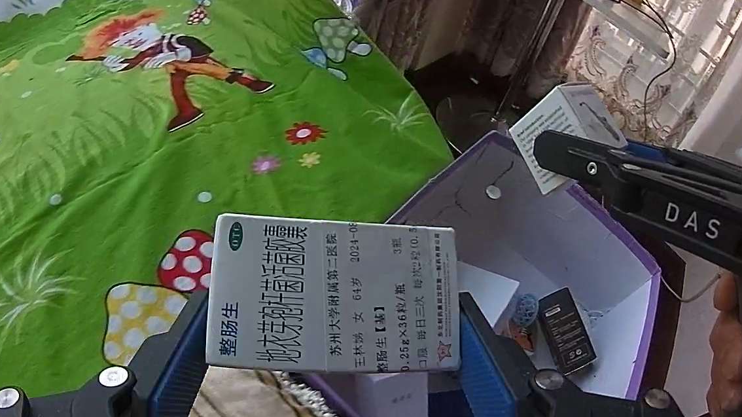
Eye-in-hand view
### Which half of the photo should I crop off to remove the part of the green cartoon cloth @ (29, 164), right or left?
Left.

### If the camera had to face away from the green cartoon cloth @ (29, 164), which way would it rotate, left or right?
Right.

